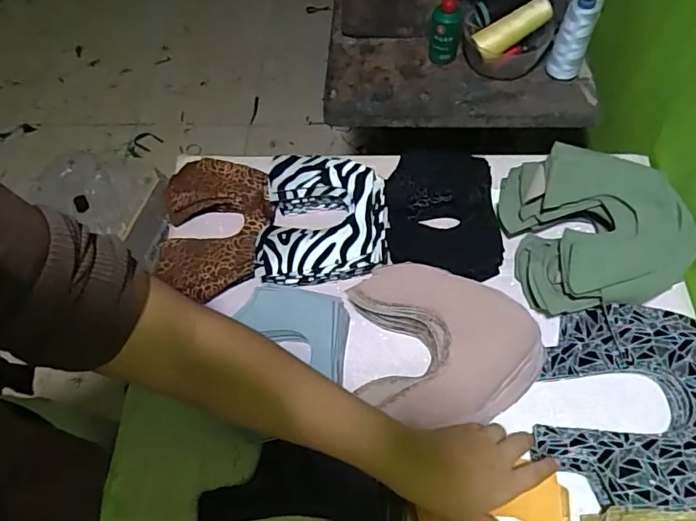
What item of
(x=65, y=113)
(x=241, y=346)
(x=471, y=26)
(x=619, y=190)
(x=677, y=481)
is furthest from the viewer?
(x=65, y=113)

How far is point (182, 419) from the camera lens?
1.664 ft

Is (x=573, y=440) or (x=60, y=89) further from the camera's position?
(x=60, y=89)

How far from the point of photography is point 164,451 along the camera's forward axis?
499mm

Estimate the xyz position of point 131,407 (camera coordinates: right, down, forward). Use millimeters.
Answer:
(-215, 147, 506)

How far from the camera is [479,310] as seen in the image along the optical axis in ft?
1.658

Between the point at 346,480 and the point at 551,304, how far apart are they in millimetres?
271

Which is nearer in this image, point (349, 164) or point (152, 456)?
point (152, 456)

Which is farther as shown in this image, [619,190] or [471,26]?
[471,26]

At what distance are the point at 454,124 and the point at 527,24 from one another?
0.163m

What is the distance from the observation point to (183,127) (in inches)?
66.49

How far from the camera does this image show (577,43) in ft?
2.214

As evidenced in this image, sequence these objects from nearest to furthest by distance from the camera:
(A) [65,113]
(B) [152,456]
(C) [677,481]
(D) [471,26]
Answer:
(C) [677,481]
(B) [152,456]
(D) [471,26]
(A) [65,113]

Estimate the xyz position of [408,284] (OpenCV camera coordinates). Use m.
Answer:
(0.062, 0.025, 0.526)

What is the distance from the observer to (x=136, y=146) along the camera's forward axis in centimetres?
165.4

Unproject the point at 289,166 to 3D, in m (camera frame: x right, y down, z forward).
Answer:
(-0.072, -0.114, 0.618)

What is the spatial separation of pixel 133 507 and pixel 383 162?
486 millimetres

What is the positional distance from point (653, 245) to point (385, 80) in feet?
1.404

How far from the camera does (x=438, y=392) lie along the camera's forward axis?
1.556ft

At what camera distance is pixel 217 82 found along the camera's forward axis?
1.823 meters

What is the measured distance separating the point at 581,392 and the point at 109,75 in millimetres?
1906

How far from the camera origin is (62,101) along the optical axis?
5.804 feet

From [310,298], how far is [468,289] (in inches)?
6.61
